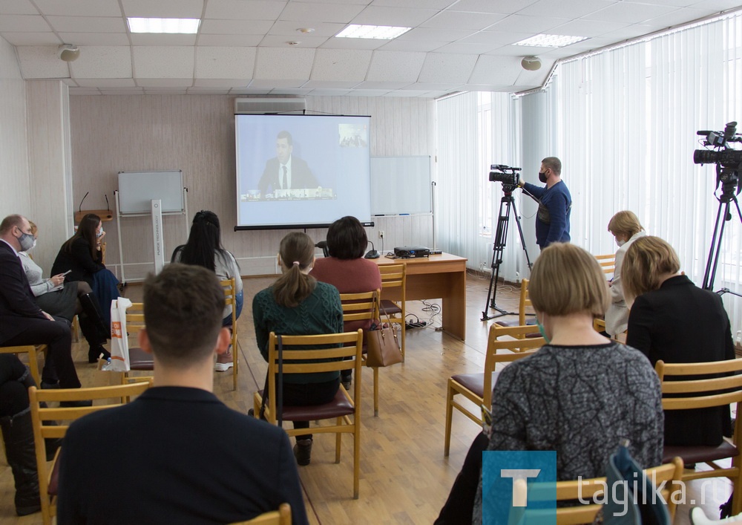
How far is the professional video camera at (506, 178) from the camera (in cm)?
640.6
